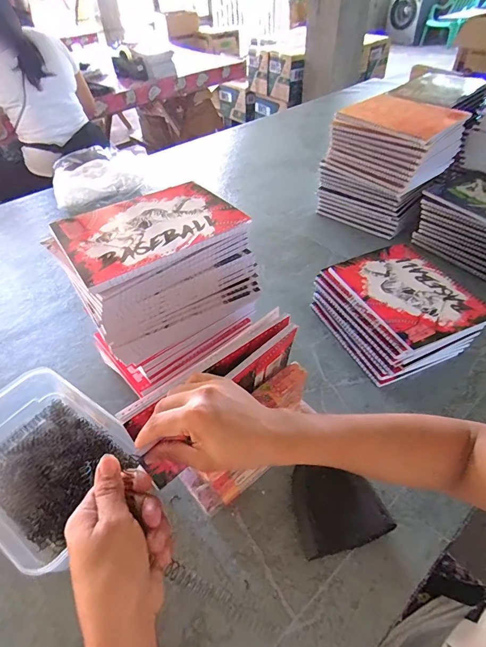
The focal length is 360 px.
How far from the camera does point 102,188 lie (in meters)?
0.952

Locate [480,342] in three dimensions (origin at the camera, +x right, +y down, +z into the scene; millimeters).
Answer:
(390, 31, 591)

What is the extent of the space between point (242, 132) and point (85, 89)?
810mm

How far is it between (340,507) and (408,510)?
0.287 feet

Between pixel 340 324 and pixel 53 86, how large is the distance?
4.818 ft

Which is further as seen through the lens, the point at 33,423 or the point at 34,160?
the point at 34,160

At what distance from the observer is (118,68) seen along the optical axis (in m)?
2.095

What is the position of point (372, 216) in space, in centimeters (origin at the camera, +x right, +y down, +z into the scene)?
(28.9, -23.8, 80.4)

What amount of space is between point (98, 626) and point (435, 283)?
560 mm

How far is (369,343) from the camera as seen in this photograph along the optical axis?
52.8 centimetres

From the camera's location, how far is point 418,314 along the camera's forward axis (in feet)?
1.670

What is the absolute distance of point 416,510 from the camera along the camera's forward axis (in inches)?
16.13

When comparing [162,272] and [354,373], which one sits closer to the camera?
[162,272]

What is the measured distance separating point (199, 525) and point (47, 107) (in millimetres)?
1521

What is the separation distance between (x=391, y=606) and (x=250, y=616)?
141 millimetres

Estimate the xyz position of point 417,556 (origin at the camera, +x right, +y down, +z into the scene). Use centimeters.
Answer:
(18.8, 25.2, 39.0)

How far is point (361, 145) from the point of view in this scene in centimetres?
69.9

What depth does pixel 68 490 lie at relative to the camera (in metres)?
0.417

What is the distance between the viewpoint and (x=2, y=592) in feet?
1.255

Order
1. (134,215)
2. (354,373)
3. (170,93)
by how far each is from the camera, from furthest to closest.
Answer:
(170,93), (354,373), (134,215)

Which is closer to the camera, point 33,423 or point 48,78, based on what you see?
point 33,423

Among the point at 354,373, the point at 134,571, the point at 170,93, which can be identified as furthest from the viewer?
the point at 170,93

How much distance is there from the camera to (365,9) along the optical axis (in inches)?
83.39
